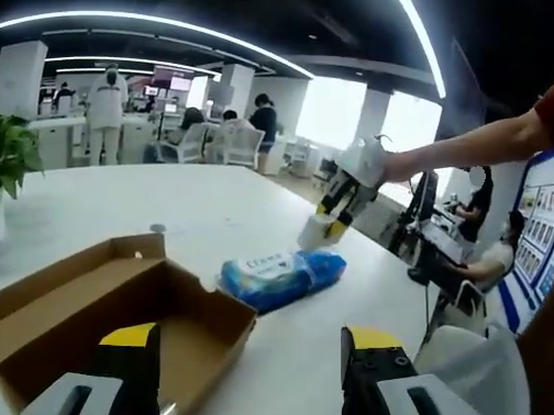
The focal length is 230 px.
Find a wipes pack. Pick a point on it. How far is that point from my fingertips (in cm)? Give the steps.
Where the fingertips would meet: at (240, 320), depth ≈ 12.4 cm
Wipes pack: at (268, 282), depth ≈ 37.0 cm
Ahead = object depth - fingertip depth = 37.0 - 12.4 = 24.6 cm
Right of the fingertips ≈ 4.1 cm
Down from the fingertips ≈ 3.4 cm
Distance = √(ahead² + right² + down²) = √(24.6² + 4.1² + 3.4²) = 25.2 cm
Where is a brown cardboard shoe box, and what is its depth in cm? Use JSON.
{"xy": [141, 285], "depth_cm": 28.6}
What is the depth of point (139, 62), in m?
4.55
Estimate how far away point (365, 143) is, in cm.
30.3
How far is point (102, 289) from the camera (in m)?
0.25
